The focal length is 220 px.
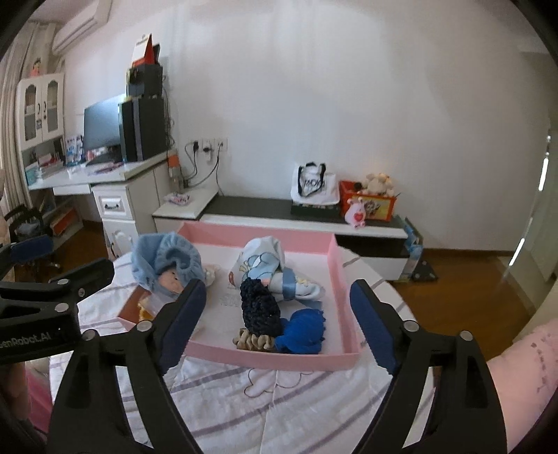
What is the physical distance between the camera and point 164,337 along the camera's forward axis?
0.06 meters

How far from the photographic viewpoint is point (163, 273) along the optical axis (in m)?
0.22

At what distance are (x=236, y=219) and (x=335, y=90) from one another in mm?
1010

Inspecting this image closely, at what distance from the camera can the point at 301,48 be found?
1.02 metres

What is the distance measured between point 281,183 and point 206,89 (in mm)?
835

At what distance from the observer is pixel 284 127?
127.3 centimetres

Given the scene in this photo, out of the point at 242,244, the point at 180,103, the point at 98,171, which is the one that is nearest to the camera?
the point at 242,244

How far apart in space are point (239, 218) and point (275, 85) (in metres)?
0.86

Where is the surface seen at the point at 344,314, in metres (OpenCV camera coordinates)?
(0.086, 0.114, 0.248)

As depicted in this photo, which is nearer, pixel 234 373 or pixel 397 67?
pixel 234 373

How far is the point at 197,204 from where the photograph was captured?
1.22m

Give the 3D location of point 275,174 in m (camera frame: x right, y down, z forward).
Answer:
(-0.008, -0.332, 1.423)

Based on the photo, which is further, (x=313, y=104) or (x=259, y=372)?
(x=313, y=104)

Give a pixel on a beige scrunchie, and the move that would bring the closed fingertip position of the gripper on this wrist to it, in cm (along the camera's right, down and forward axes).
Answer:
(253, 339), offset (-2.5, 8.0, 6.6)

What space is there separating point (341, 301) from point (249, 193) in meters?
1.29

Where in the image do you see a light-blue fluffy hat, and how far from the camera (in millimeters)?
(164,260), 224 millimeters

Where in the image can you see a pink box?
(336, 269)

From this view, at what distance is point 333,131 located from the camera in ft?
4.16

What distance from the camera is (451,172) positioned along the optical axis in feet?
4.33

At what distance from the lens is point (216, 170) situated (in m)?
1.42
